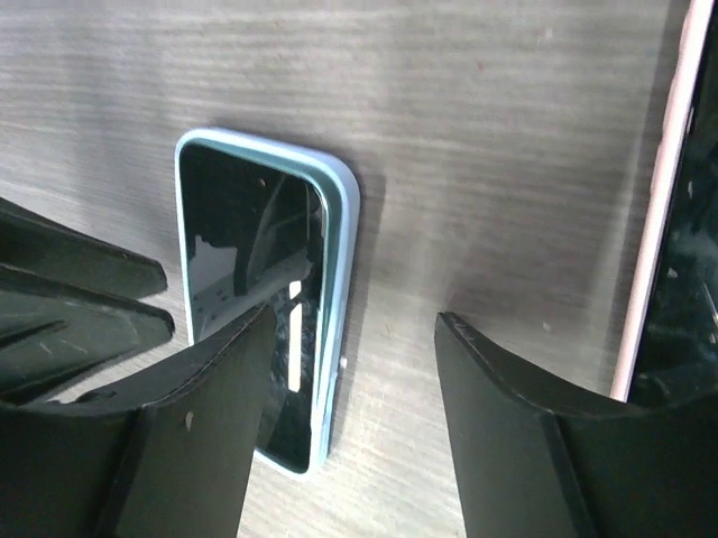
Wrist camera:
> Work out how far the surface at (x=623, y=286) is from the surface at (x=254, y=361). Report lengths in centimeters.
10.5 centimeters.
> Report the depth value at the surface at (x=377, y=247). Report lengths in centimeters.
15.4 centimeters.
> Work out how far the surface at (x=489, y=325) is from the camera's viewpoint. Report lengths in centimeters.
14.4 centimeters.
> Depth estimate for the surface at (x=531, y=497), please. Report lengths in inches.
2.7 inches.
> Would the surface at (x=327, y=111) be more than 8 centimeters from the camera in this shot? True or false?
True.
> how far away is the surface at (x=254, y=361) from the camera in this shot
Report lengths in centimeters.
12.5 centimeters.
